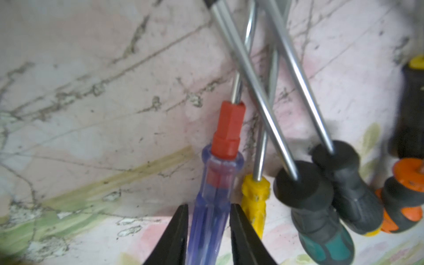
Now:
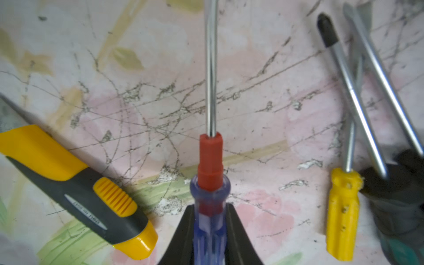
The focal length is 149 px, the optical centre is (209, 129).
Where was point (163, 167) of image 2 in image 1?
[12, 204]
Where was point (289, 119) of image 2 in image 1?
[188, 119]
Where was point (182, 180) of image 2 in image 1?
[54, 215]
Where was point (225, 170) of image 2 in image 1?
[116, 193]
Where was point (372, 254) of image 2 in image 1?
[294, 237]
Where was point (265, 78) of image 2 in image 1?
[138, 60]
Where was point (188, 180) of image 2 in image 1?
[64, 213]
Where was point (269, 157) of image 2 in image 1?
[174, 169]
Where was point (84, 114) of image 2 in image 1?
out of view
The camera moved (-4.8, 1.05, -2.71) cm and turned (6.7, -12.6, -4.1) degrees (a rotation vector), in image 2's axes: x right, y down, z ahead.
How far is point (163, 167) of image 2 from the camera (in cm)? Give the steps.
Same point in image 1: (12, 204)
Lens distortion: small
Corrected for the turn = (12, 204) rotated by (-6.7, 12.6, 4.1) degrees = (71, 196)
Parallax in x = 71 - 163 = -92 px
Pixels from centre = 71 - 209 = -138 px
Depth = (focal length × move right - pixels from centre × move ahead) / parallax = (149 × (-4.8) - (-138) × (-2.71)) / (-92) = (-715.2 - 373.98) / (-92) = -1089.18 / (-92) = 11.8 cm
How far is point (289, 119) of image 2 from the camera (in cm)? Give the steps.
Same point in image 1: (188, 119)
Lens distortion: small
Corrected for the turn = (188, 119) rotated by (-6.7, 12.6, 4.1) degrees = (221, 136)
Parallax in x = 221 - 289 = -68 px
Pixels from centre = 221 - 209 = 12 px
Depth = (focal length × move right - pixels from centre × move ahead) / parallax = (149 × (-4.8) - 12 × (-2.71)) / (-68) = (-715.2 - (-32.52)) / (-68) = -682.68 / (-68) = 10.0 cm
